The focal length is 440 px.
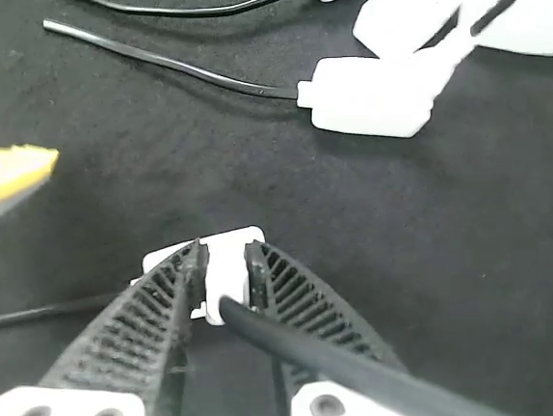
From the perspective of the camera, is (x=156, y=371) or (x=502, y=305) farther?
(x=502, y=305)

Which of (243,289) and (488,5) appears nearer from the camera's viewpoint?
(243,289)

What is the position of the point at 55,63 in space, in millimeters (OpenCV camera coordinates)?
(-108, -70, 208)

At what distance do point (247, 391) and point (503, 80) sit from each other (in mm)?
186

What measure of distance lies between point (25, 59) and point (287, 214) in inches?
5.85

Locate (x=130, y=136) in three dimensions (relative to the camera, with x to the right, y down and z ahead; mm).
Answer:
(-68, -33, 200)

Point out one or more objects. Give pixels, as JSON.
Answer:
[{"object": "white outlet socket", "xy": [228, 244]}]

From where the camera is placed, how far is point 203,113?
204mm

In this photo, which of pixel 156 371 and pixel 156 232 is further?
pixel 156 232

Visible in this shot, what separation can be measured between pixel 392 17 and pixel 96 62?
14.2 centimetres

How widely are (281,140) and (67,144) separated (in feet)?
0.324

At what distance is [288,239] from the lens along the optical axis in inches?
7.53

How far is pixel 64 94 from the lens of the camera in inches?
8.03

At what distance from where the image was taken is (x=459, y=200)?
20.0 centimetres

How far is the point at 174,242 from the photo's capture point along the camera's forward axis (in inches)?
7.43

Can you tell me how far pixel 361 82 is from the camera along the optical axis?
0.619 feet

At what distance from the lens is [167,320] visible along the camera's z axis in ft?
0.322

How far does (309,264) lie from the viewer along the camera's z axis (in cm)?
18.9
